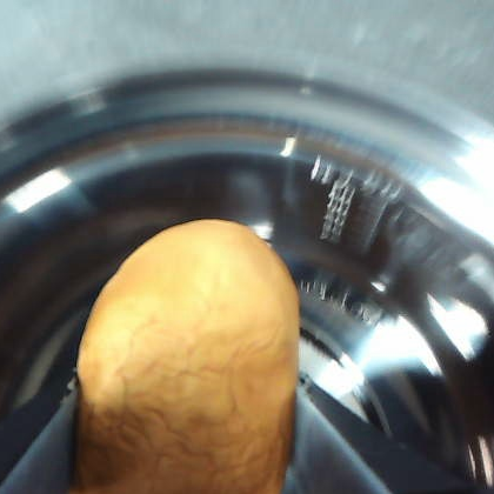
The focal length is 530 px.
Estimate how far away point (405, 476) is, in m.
0.085
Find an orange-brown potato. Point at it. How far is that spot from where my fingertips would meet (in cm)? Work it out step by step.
Where the fingertips would meet: at (191, 383), depth ≈ 13.4 cm
Orange-brown potato: at (188, 394), depth ≈ 10.2 cm
Ahead = object depth − fingertip depth = 10.2 − 13.4 = -3.2 cm
Right of the fingertips ≈ 0.0 cm
Down from the fingertips ≈ -0.4 cm
Distance = √(ahead² + right² + down²) = √((-3.2)² + 0.0² + (-0.4)²) = 3.2 cm
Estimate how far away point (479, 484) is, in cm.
15.6
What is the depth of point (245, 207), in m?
0.182
